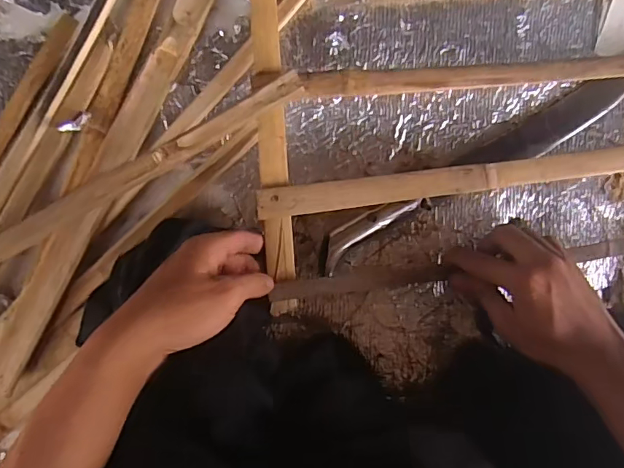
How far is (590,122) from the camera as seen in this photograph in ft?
1.645

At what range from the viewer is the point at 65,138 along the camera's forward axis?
459 millimetres

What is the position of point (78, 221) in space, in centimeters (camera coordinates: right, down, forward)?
(-20.6, -1.0, 45.6)

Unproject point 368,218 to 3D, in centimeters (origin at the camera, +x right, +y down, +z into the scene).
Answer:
(5.4, -1.5, 45.7)

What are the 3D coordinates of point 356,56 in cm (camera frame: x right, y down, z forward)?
(4.5, -17.1, 47.5)

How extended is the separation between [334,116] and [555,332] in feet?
0.928

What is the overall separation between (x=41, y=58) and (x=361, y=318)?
1.234ft

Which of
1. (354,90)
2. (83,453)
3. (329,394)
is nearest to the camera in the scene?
(83,453)

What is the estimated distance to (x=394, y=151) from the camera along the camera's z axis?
0.493m

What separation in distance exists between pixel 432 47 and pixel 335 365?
320 mm

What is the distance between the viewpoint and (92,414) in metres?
0.308

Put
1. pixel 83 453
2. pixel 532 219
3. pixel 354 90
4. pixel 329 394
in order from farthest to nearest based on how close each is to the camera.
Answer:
pixel 532 219, pixel 354 90, pixel 329 394, pixel 83 453

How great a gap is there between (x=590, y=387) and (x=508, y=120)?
0.271 meters

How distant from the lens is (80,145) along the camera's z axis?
46.0 cm

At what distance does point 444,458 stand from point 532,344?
0.426ft

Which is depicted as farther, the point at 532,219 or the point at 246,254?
the point at 532,219

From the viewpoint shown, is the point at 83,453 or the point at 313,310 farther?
the point at 313,310

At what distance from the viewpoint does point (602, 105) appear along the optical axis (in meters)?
0.503

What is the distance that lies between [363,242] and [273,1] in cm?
23.5

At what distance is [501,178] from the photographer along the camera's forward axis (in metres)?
0.446

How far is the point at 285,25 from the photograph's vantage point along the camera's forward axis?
1.526 ft

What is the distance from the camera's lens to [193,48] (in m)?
0.463

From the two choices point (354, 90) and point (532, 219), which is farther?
point (532, 219)
